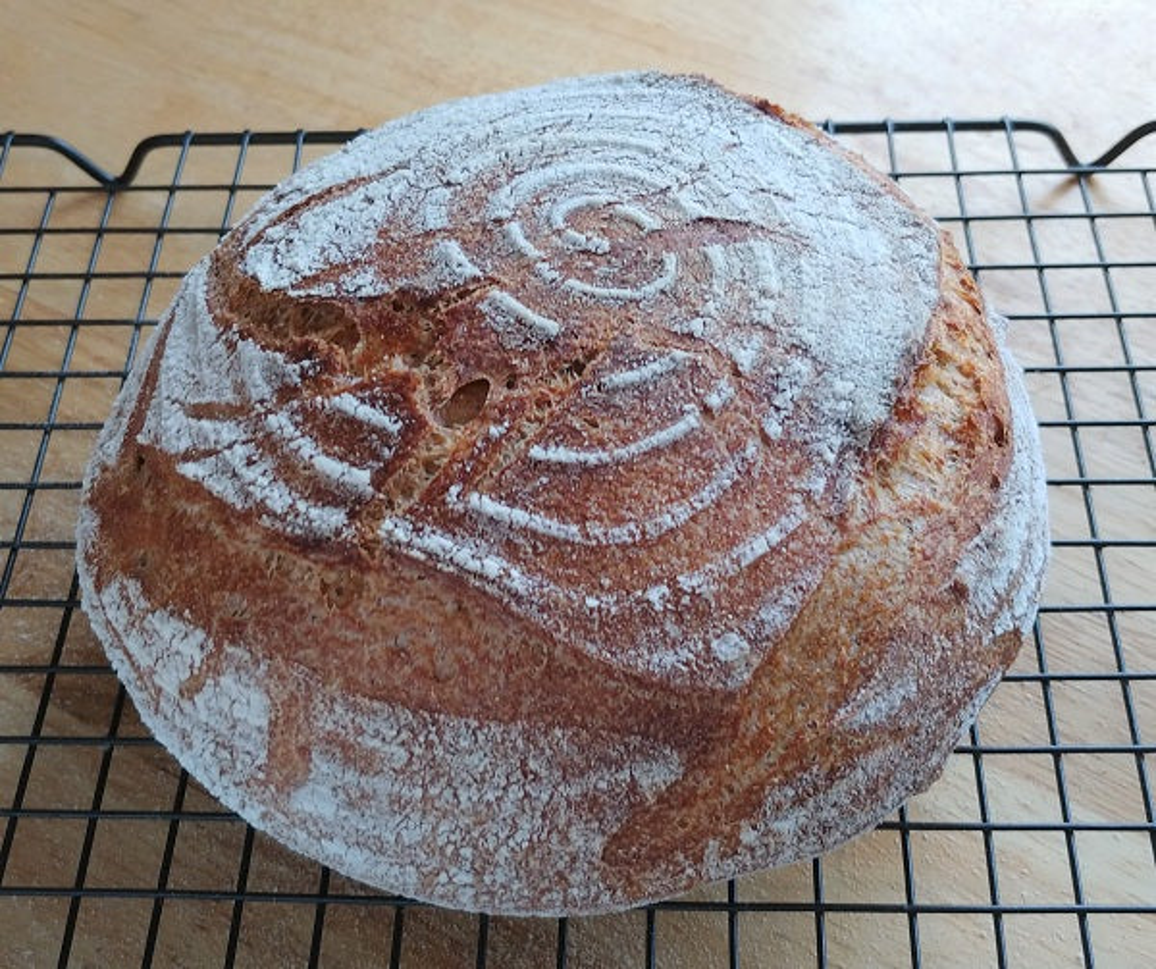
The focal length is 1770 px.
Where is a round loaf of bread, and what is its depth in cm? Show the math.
Location: (573, 497)
Opposite edges: (79, 575), (1027, 428)
Size in pixels = √((1027 − 79)² + (575 − 428)²) = 959 px
Real size ≈ 22.5 cm
Depth = focal length × real size ÷ size in pixels = 1770 × 22.5 ÷ 959 = 41.5 cm
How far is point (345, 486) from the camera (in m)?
0.407
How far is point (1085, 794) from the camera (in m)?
0.494
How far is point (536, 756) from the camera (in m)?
0.399
